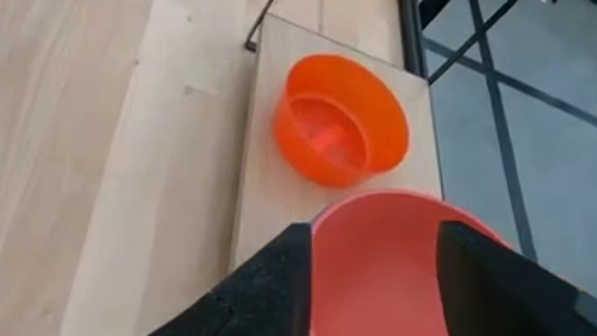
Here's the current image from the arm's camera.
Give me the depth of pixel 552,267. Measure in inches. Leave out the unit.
75.1
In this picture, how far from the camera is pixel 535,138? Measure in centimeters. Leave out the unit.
226.9
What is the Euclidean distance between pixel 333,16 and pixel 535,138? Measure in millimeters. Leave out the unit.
1880
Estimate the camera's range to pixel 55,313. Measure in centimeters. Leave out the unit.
36.3
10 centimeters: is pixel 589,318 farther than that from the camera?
nope
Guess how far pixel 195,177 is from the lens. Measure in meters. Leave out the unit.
0.459
